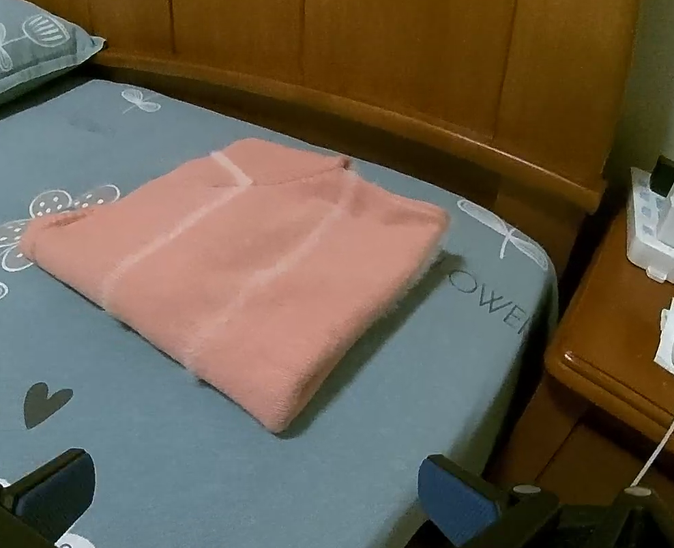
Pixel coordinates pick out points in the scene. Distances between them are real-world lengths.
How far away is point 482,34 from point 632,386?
34.7 centimetres

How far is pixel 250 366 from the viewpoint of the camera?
297mm

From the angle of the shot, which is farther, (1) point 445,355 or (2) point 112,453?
(1) point 445,355

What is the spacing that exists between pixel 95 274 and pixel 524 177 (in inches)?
15.62

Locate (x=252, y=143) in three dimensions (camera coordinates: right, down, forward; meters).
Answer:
(-0.079, -0.128, 0.479)

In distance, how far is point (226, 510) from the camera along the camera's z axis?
0.249 metres

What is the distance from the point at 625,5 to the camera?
0.348 meters

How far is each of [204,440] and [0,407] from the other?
0.151m

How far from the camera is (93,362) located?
323 mm

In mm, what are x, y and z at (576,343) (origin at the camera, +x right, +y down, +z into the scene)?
(171, 43, 331)

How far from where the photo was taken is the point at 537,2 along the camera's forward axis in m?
0.402

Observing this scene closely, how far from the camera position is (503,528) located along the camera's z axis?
2.89 inches

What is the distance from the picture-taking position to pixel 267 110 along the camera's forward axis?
667 mm

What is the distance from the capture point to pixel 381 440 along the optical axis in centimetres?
29.3

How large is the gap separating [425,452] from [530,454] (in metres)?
0.160

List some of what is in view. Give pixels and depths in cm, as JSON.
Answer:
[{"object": "nightstand", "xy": [637, 376], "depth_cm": 30.6}, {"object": "garment", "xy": [241, 274], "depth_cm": 34.0}]

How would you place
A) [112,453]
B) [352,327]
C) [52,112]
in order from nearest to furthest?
[112,453] → [352,327] → [52,112]

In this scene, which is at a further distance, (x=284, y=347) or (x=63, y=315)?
(x=63, y=315)
